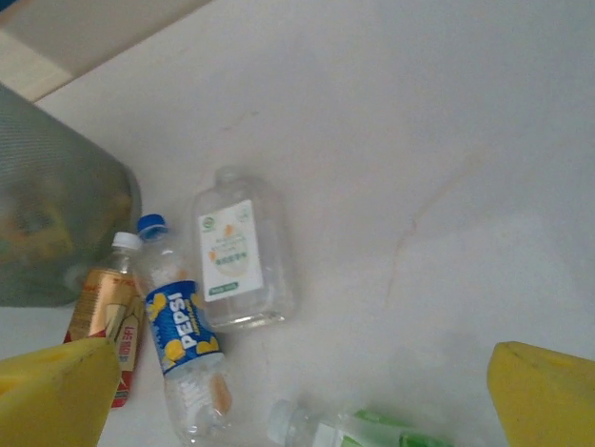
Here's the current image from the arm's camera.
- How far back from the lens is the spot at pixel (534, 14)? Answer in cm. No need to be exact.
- Around 36 cm
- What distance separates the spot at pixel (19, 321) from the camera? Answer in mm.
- Around 503 mm
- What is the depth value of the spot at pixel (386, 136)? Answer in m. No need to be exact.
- Around 0.38 m
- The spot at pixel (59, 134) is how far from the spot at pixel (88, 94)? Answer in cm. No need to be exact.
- Around 26 cm
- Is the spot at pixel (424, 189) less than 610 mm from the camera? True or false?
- True
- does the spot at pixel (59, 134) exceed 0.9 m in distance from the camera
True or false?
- False
